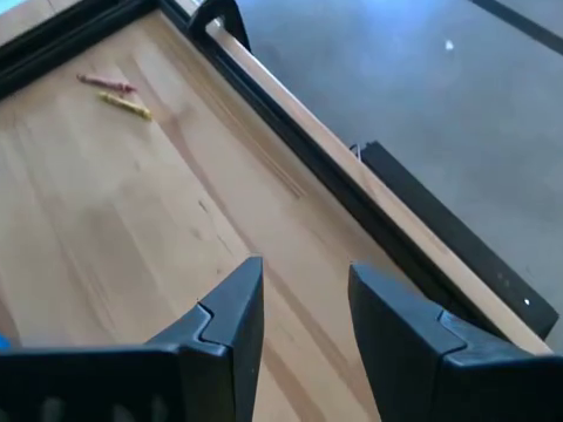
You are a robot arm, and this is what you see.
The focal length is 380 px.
From the look of it, the spot at pixel (422, 353) is 6.5 centimetres from the camera.
Between the spot at pixel (367, 249) and the spot at pixel (183, 179), the more distant from the lens is the spot at pixel (183, 179).
The range from the camera to the spot at pixel (492, 183) is 126.0 centimetres.
Measured from the camera, the spot at pixel (173, 192) is 40.0 centimetres away.
